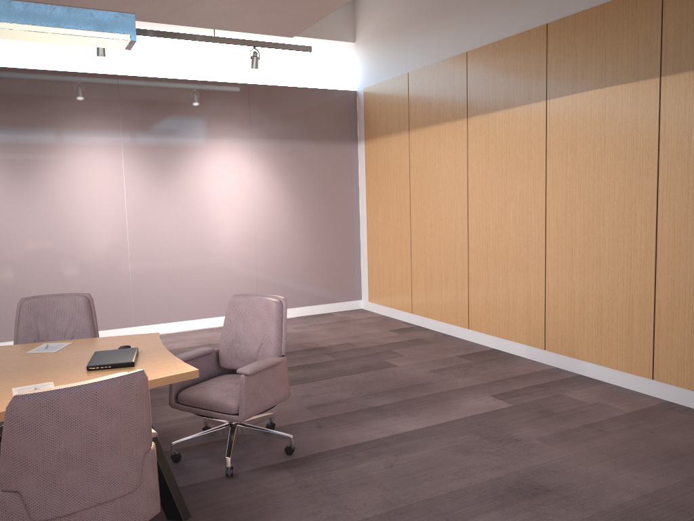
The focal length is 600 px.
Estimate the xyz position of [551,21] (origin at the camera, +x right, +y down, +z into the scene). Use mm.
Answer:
(1771, -2071, 5209)

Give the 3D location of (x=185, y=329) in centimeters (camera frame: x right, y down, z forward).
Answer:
(-200, 85, 743)

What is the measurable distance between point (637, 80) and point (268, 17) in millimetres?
2970

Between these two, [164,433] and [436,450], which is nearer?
[436,450]

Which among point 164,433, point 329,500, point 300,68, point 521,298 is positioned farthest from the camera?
point 300,68

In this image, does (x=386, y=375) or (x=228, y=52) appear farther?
(x=228, y=52)

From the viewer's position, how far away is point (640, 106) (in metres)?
4.52

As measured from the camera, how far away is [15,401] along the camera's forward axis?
200cm

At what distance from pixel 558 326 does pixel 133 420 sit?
4.11 meters

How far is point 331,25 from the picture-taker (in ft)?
26.4

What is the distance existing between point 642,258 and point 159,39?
5.94 m

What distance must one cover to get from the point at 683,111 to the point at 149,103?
5504mm

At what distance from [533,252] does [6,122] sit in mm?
5573

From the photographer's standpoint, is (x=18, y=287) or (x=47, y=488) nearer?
(x=47, y=488)

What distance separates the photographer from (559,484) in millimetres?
3250

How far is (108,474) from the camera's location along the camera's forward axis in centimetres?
223

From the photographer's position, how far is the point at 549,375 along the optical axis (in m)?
5.20

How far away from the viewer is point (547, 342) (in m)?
5.51

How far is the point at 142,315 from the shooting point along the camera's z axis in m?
7.17

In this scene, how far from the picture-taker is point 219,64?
25.3ft

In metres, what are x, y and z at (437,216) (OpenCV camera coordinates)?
(1.03, -0.51, 6.85)

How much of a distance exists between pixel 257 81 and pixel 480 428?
18.5ft

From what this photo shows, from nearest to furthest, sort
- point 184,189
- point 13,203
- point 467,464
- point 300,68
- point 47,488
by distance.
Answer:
point 47,488, point 467,464, point 13,203, point 184,189, point 300,68
